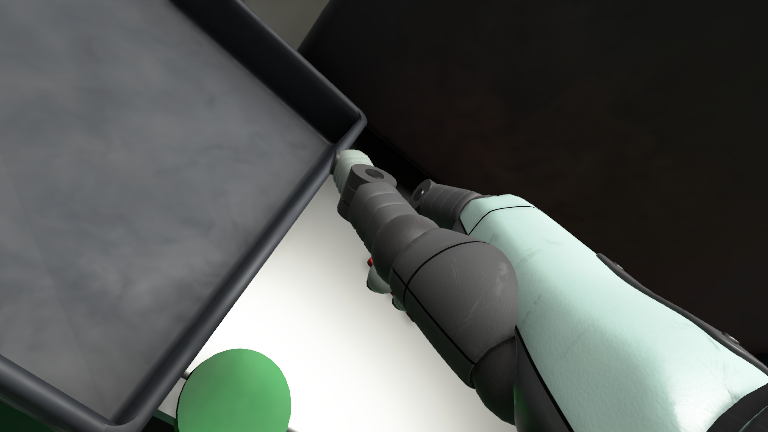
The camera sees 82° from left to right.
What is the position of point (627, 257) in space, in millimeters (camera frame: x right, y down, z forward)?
(272, 46, 493)

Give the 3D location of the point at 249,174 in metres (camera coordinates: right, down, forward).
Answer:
(-0.107, -0.033, 0.350)

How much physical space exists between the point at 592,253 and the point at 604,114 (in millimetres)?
327

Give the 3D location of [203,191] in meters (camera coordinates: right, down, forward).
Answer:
(-0.131, -0.018, 0.320)

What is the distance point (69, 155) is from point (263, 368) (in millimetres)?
182

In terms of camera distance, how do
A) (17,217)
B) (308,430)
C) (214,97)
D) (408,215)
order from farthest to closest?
(214,97) > (308,430) > (17,217) > (408,215)

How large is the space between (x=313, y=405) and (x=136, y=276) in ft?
0.473

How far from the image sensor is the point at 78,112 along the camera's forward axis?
0.955 feet

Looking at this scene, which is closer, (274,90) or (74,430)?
(74,430)

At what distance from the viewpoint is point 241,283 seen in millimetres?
256

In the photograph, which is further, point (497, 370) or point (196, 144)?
point (196, 144)

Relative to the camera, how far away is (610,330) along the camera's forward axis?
3.01 inches

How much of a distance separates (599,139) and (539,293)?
362mm

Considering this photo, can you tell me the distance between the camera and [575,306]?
8.4 cm

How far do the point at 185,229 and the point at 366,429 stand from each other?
192mm

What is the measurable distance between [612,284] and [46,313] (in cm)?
27.0

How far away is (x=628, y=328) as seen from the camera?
7.6cm

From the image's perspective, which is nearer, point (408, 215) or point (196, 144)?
point (408, 215)

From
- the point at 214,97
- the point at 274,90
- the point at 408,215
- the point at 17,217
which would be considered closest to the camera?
the point at 408,215

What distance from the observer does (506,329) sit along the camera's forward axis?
0.093 m

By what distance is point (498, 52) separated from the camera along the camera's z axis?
0.373m

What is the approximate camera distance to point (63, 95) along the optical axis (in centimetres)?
29.0

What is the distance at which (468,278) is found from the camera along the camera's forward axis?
0.102 metres
